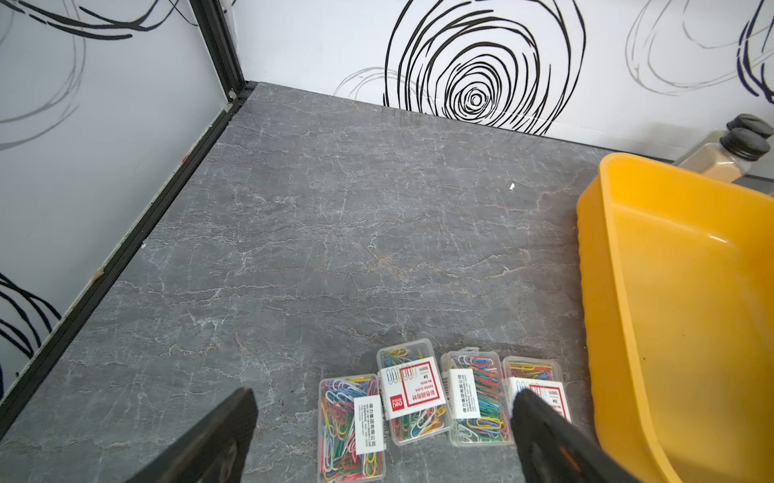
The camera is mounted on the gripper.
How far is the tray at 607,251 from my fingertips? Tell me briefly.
291 mm away.
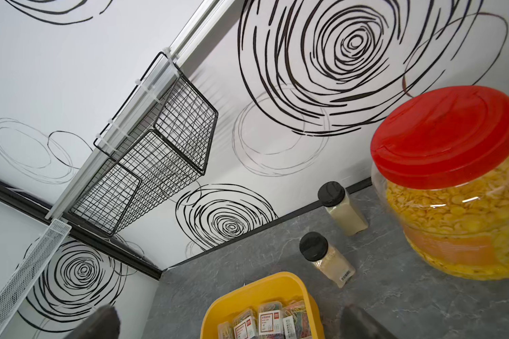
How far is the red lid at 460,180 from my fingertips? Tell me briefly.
232 mm away.
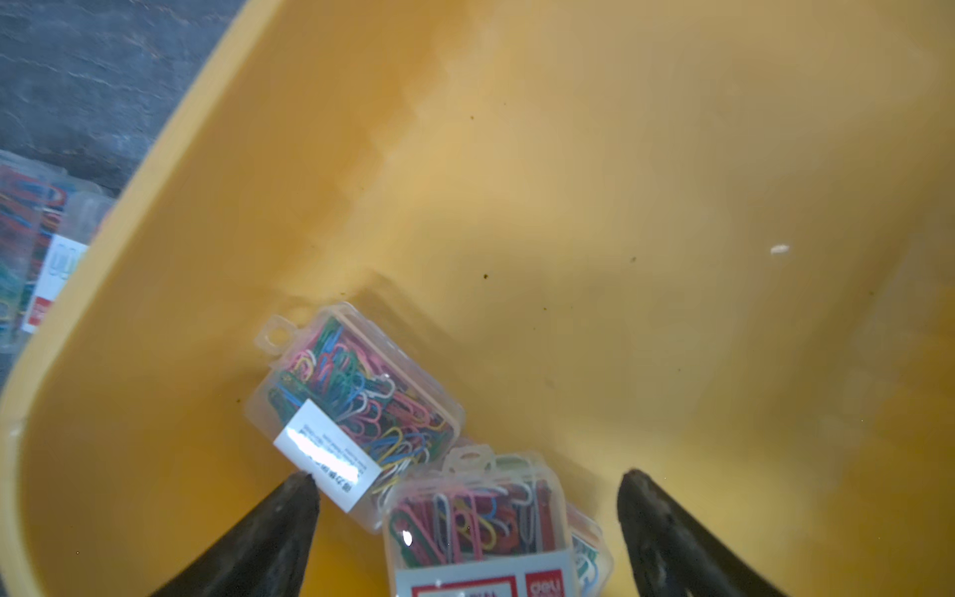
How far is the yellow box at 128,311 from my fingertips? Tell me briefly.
100 mm away.
